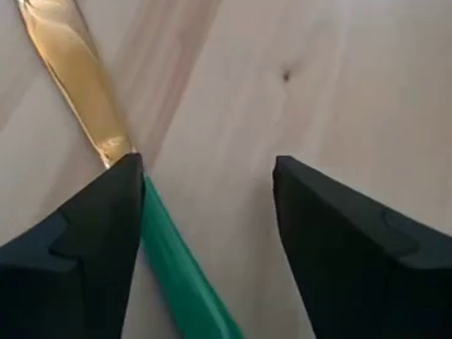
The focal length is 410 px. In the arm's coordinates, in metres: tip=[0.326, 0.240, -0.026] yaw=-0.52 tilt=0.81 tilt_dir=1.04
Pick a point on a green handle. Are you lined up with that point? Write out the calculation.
Green handle: pixel (176, 265)
Spot straight below the gripper: (207, 179)
Offset right in the image ≈ -0.009 m
Offset up in the image ≈ -0.023 m
Image right, in the arm's axes = (cos(yaw), sin(yaw)) = (cos(-0.52), sin(-0.52)) = (0.868, -0.497)
Image up, in the arm's axes = (-sin(yaw), cos(yaw)) = (0.497, 0.868)
Move = offset right × image right + offset up × image up = -0.009 × (0.868, -0.497) + (-0.023) × (0.497, 0.868) = (-0.019, -0.015) m
New position = tip + move = (0.326, 0.240) + (-0.019, -0.015) = (0.307, 0.225) m
Distance to move = √((-0.019)² + (-0.015)²) = 0.024 m
Lined up (within 0.02 m)? 0.024 ≥ 0.02, so no
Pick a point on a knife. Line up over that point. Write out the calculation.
Knife: pixel (62, 49)
Spot straight below the gripper: (207, 179)
Offset right in the image ≈ -0.038 m
Offset up in the image ≈ 0.030 m
Image right, in the arm's axes = (cos(yaw), sin(yaw)) = (cos(-0.52), sin(-0.52)) = (0.868, -0.497)
Image up, in the arm's axes = (-sin(yaw), cos(yaw)) = (0.497, 0.868)
Move = offset right × image right + offset up × image up = -0.038 × (0.868, -0.497) + 0.030 × (0.497, 0.868) = (-0.018, 0.045) m
New position = tip + move = (0.326, 0.240) + (-0.018, 0.045) = (0.308, 0.285) m
Distance to move = √((-0.018)² + 0.045²) = 0.048 m
Lined up to begin with (within 0.02 m)? 0.048 ≥ 0.02, so no
